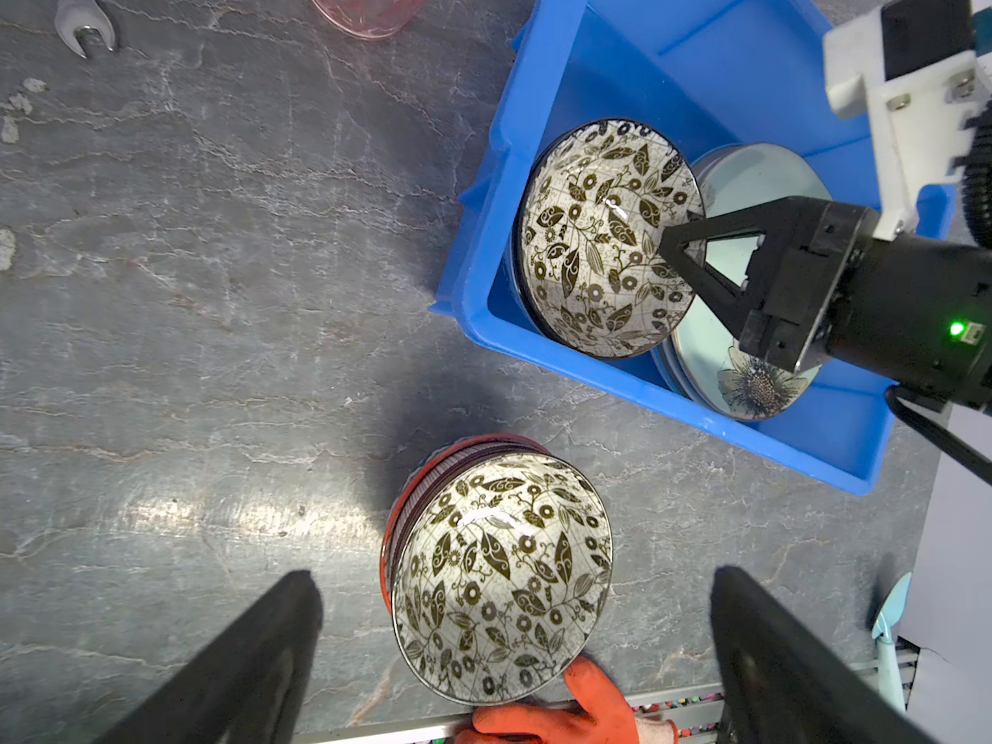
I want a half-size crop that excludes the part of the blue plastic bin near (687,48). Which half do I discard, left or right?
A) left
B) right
B
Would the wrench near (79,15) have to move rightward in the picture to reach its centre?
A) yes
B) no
A
